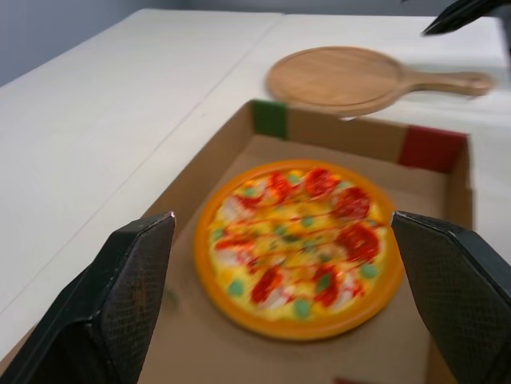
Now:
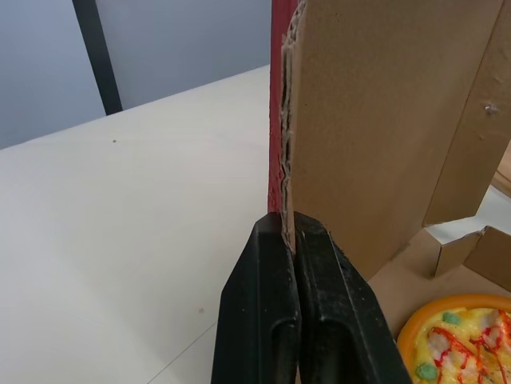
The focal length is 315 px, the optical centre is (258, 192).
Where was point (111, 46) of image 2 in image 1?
out of view
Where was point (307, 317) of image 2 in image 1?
on the gripper
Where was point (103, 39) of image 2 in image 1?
out of view
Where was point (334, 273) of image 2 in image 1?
on the gripper
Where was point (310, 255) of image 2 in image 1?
on the gripper
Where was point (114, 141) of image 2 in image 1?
out of view
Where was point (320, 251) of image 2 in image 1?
on the gripper
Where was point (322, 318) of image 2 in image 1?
on the gripper
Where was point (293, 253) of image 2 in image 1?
on the gripper
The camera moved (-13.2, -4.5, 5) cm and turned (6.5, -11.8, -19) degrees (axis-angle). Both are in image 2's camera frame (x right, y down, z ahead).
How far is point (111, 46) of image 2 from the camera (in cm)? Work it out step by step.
Same point in image 1: out of view, so can't triangulate
Depth by eye ≈ 70.0 cm
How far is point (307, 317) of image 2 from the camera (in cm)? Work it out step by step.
Same point in image 1: it moves with the camera, so can't triangulate
Depth by eye ≈ 6.1 cm
